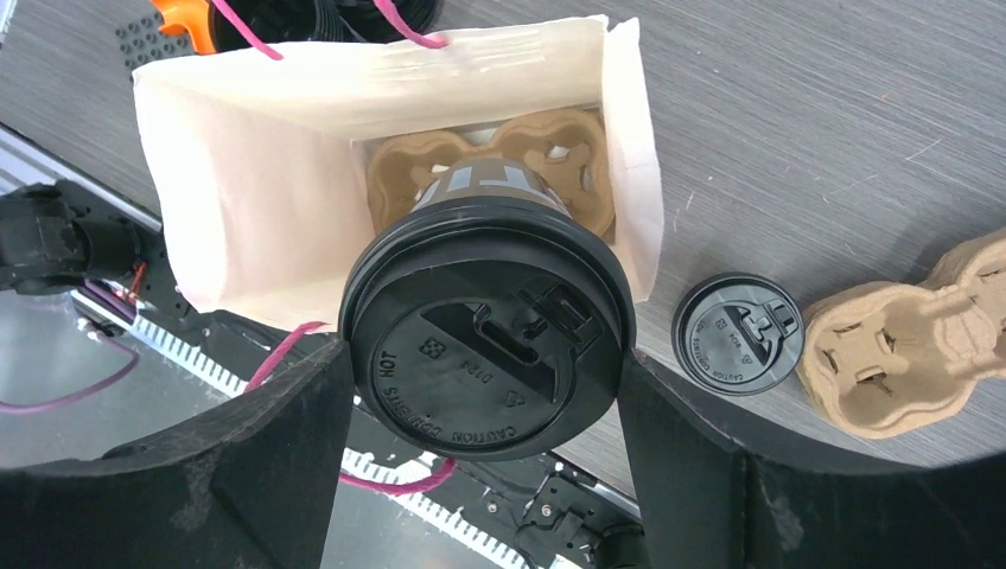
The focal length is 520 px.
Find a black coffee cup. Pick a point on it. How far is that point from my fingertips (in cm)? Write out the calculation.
Where the fingertips would meet: pixel (486, 353), depth ≈ 14.9 cm
Black coffee cup: pixel (486, 319), depth ≈ 13.4 cm
Ahead = object depth − fingertip depth = 13.4 − 14.9 = -1.5 cm
Right of the fingertips ≈ 0.0 cm
Down from the fingertips ≈ -1.1 cm
Total distance = √(ahead² + right² + down²) = √((-1.5)² + 0.0² + (-1.1)²) = 1.9 cm
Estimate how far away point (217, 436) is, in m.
0.078
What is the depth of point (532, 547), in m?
0.506
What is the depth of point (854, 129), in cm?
42.5
